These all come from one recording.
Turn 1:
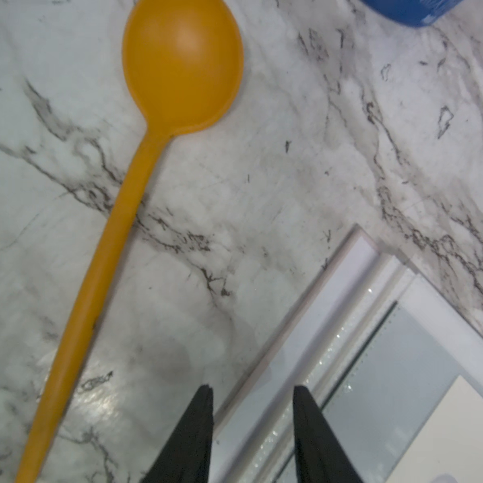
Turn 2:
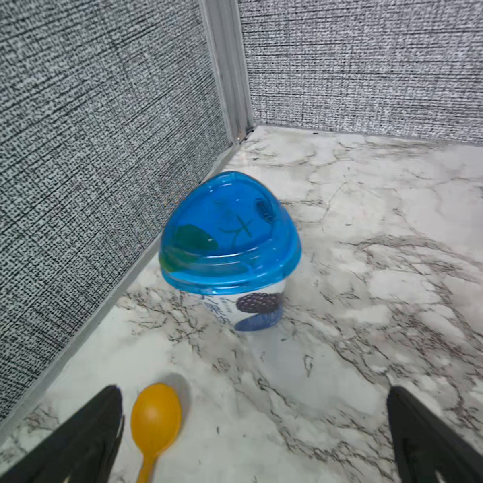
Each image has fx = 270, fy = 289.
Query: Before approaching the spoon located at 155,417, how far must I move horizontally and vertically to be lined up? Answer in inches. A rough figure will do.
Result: 3in to the left, then 4in down
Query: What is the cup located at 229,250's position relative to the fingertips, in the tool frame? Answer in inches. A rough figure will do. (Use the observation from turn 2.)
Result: 0in to the left, then 1in up, then 3in forward
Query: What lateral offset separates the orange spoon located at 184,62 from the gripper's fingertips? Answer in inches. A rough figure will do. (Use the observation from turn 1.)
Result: 1in to the left
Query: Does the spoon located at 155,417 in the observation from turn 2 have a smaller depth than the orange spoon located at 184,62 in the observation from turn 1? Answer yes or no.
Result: No
